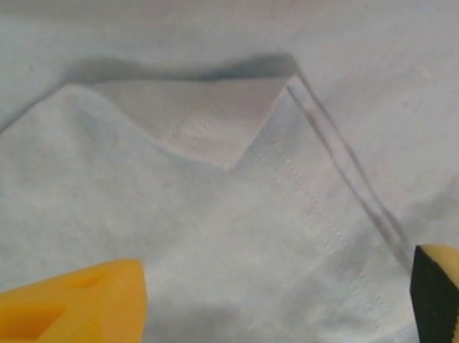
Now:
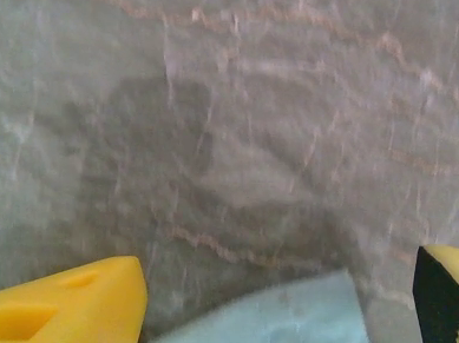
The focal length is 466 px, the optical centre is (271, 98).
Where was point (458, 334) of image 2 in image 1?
on the gripper
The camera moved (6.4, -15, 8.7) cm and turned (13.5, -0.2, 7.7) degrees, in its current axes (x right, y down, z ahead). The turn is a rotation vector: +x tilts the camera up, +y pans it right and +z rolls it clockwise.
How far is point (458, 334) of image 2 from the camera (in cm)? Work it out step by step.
Match in image 1: it moves with the camera, so can't triangulate
Estimated depth ≈ 7.2 cm
